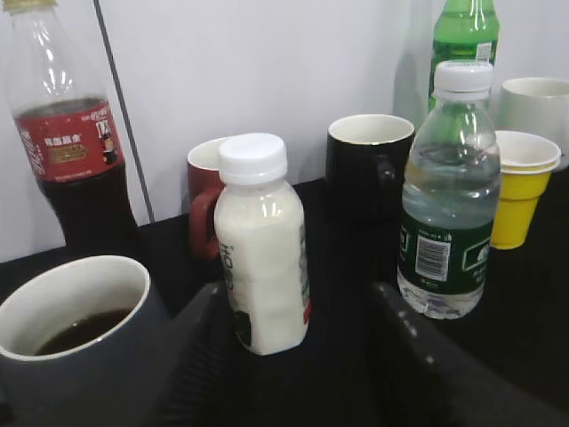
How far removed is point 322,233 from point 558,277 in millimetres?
191

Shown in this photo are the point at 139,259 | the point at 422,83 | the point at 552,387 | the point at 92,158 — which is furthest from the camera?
the point at 422,83

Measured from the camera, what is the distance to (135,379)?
74 mm

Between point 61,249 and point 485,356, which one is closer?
point 485,356

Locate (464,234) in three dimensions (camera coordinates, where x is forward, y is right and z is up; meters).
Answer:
(0.275, 0.113, -0.022)

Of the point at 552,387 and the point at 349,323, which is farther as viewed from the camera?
the point at 349,323

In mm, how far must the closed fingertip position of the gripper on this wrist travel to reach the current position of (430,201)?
182

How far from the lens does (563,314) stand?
0.999 ft

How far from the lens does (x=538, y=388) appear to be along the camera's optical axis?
255 millimetres

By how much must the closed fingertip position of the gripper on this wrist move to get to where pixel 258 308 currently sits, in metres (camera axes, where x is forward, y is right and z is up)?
(0.149, -0.019, -0.032)

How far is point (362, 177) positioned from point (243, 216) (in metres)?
0.17

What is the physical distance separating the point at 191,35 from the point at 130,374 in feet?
1.23

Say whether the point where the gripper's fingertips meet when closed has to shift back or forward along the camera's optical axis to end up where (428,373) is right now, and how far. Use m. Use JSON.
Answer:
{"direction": "back", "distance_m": 0.045}

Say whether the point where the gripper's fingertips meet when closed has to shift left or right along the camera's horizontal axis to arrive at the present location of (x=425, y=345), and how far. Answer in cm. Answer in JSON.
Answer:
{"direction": "right", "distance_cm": 2.4}

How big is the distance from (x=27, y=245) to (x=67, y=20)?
0.684 feet

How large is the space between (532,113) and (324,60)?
0.23m

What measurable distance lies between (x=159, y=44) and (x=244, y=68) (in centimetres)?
8.3

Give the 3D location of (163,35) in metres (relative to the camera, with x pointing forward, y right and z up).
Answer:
(0.391, -0.108, 0.145)

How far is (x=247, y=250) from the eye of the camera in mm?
249

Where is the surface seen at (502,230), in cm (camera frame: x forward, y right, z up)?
(36.8, 18.2, -2.7)

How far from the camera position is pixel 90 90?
299 mm

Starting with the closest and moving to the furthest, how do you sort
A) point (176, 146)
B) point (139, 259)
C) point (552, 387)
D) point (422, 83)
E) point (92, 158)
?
point (552, 387), point (92, 158), point (139, 259), point (176, 146), point (422, 83)

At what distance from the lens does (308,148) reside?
496 mm

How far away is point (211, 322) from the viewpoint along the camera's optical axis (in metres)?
0.10

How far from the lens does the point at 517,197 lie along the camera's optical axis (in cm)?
35.0

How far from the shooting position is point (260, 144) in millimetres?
247

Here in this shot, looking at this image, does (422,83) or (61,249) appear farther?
(422,83)
